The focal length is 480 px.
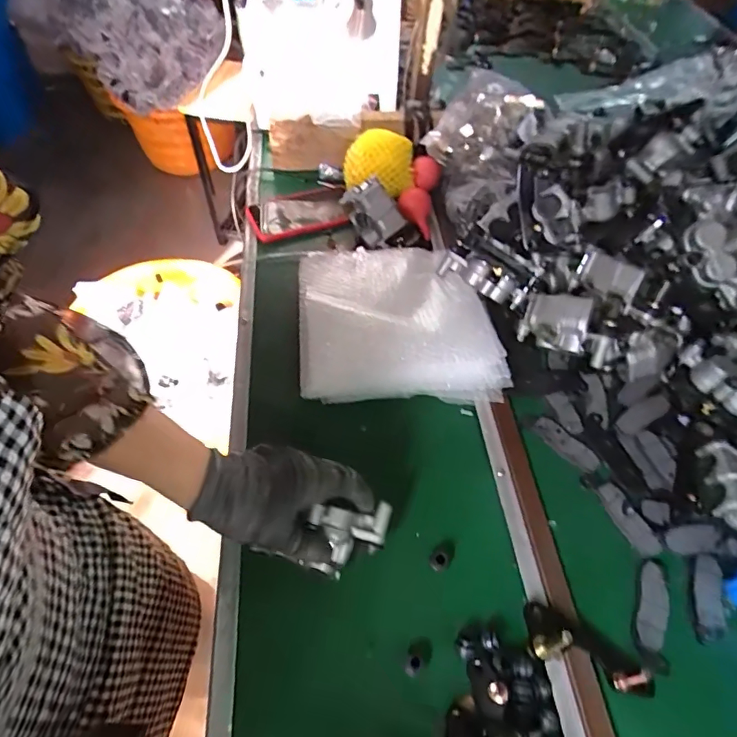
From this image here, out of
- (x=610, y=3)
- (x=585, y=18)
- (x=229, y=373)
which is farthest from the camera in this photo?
(x=610, y=3)

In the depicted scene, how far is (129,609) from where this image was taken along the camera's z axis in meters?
0.46

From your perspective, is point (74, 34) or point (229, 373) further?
point (74, 34)

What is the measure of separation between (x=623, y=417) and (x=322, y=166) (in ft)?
1.84

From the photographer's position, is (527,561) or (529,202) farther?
(529,202)

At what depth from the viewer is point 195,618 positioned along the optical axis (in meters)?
0.62

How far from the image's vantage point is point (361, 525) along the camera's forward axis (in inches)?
16.55

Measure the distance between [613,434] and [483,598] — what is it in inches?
9.16

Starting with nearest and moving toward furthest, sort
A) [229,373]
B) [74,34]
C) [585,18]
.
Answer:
[229,373], [585,18], [74,34]

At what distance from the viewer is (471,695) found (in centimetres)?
38.6

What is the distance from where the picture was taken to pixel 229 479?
0.35 meters

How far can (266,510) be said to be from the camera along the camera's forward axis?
35.7cm

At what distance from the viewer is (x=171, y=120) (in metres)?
1.78

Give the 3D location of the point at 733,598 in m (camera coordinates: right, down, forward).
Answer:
(0.328, 0.207, 0.432)

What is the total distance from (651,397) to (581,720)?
1.082 ft

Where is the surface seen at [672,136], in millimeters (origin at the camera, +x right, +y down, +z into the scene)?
(336, -256, 531)

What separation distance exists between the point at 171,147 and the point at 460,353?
1.83 m

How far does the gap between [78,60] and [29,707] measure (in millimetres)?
2510

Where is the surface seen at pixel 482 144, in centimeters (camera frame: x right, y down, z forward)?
(16.8, -33.1, 70.8)

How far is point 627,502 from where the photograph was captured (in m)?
0.48

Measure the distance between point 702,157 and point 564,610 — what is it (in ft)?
1.69

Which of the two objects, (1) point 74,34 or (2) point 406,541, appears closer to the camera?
(2) point 406,541

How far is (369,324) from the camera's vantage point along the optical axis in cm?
52.2
